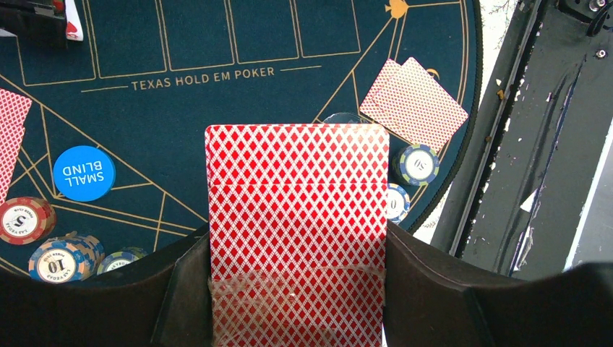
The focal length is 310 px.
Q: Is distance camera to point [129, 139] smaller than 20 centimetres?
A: No
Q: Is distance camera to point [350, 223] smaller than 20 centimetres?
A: Yes
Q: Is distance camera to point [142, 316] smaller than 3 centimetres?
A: No
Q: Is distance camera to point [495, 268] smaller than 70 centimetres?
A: Yes
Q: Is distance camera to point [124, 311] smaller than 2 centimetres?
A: No
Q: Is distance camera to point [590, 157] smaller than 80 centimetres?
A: Yes
